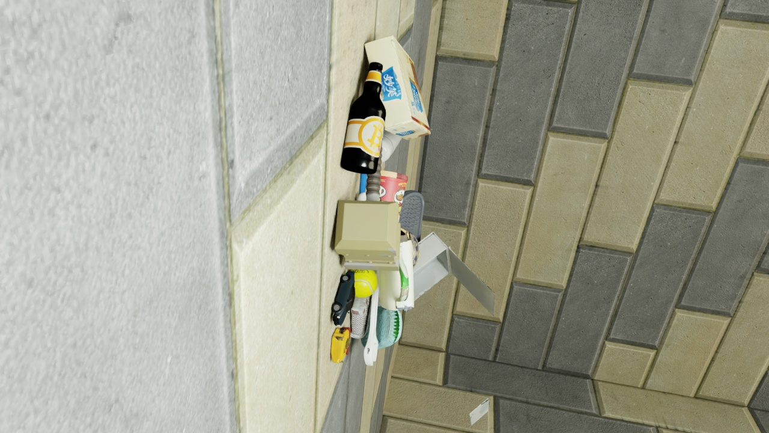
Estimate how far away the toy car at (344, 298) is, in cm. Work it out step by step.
Opposite edges: (352, 271), (336, 325)
True size ≈ 10.9 cm
Apparent size = sqrt((352 - 336)^2 + (325 - 271)^2) = 56 px
Focal length ≈ 550 px
Depth = focal length * true size / apparent size = 550 * 10.9 / 56 = 107.1 cm
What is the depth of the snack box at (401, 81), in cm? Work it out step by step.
Opposite edges: (384, 37), (410, 138)
True size ≈ 19.5 cm
Apparent size = sqrt((410 - 384)^2 + (138 - 37)^2) = 104 px
Depth = focal length * true size / apparent size = 550 * 19.5 / 104 = 103.1 cm
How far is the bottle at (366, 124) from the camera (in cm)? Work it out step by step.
Opposite edges: (376, 62), (358, 173)
True size ≈ 18.5 cm
Apparent size = sqrt((376 - 358)^2 + (173 - 62)^2) = 112 px
Depth = focal length * true size / apparent size = 550 * 18.5 / 112 = 90.8 cm
